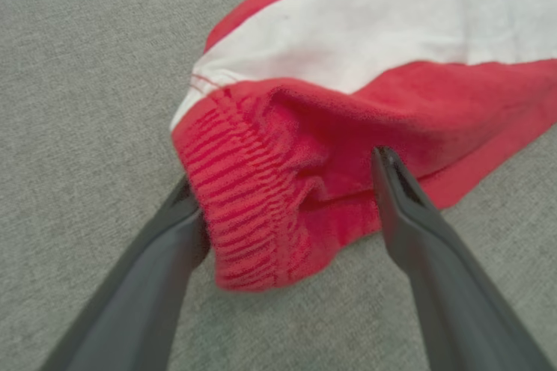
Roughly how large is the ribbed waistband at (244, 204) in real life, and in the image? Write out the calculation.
Physical span ≈ 5.3 cm
Edges: (211, 93), (270, 287)
Span in pixels = √((270 − 211)² + (287 − 93)²) = 203 px
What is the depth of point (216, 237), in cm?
8.7
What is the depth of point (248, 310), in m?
0.118
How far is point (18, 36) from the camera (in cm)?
17.9
